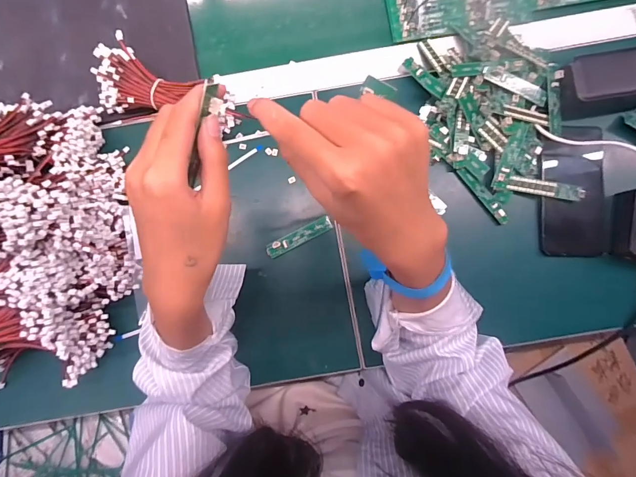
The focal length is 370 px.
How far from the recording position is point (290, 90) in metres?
0.474

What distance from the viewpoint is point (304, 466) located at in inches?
13.46

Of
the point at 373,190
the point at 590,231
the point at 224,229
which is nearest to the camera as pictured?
the point at 373,190

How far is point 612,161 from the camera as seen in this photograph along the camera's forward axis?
460mm

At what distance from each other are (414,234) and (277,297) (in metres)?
0.256

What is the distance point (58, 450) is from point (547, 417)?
100.9 centimetres

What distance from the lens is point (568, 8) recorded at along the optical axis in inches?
18.48

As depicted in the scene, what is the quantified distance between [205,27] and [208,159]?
344mm

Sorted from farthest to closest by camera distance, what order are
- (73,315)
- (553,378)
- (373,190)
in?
1. (553,378)
2. (73,315)
3. (373,190)

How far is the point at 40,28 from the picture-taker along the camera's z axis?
0.455 m

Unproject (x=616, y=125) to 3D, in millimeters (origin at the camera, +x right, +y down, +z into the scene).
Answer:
(353, -134, 458)

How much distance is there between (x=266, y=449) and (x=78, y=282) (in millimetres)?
265

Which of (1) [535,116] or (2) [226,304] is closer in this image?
(2) [226,304]

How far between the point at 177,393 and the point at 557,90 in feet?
1.686

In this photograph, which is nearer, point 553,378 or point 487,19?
point 487,19

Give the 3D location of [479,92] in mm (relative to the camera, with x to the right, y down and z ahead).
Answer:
(185, -168, 437)

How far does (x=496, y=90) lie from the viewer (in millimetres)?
439

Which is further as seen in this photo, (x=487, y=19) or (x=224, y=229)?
(x=487, y=19)

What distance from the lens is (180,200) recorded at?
0.681 feet

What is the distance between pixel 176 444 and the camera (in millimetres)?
286

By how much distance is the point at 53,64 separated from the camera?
1.475 ft

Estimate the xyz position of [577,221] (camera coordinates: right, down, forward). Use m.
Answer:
(0.304, -0.019, 0.451)

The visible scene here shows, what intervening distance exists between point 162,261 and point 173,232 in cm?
2.4
